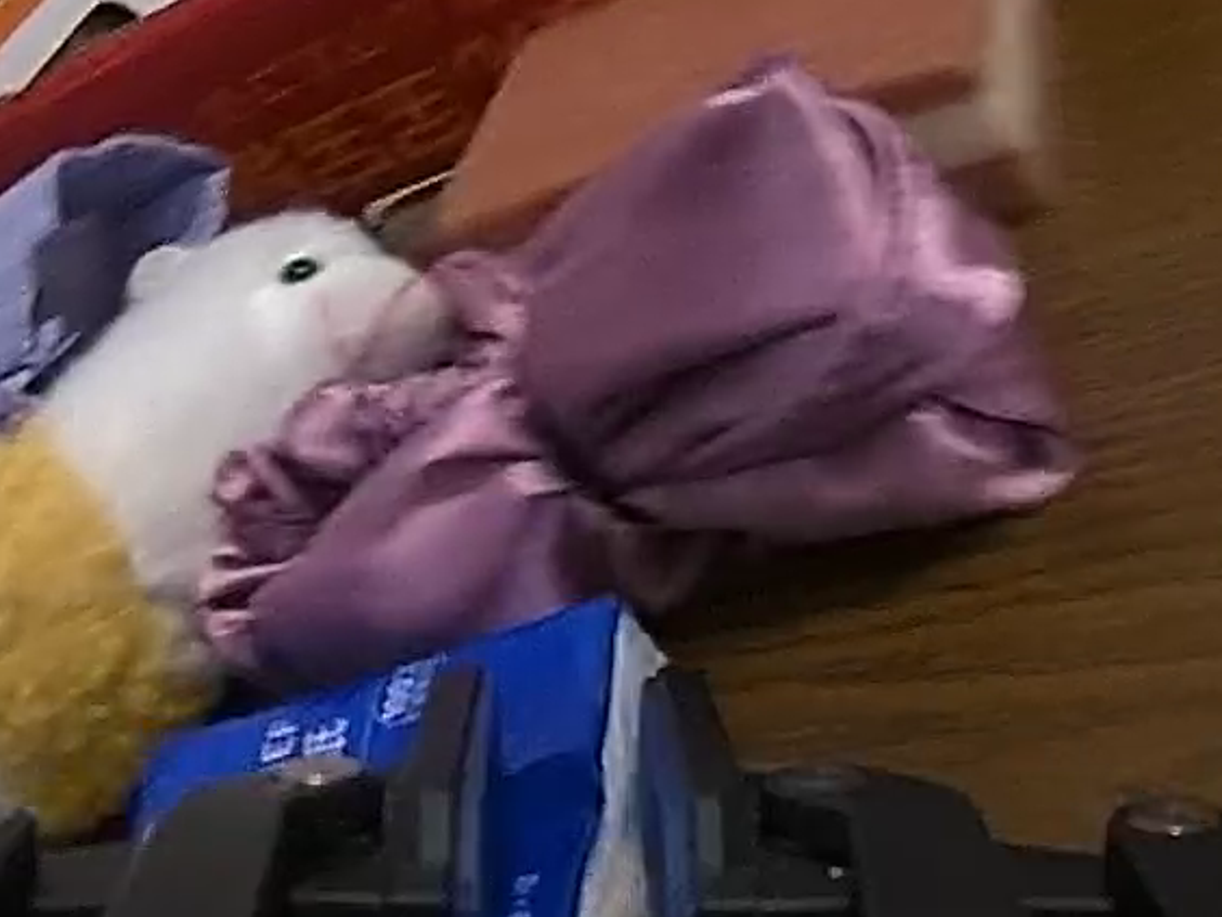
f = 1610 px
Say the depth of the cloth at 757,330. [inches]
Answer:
7.1 inches
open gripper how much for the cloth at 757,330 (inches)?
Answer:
2.1 inches
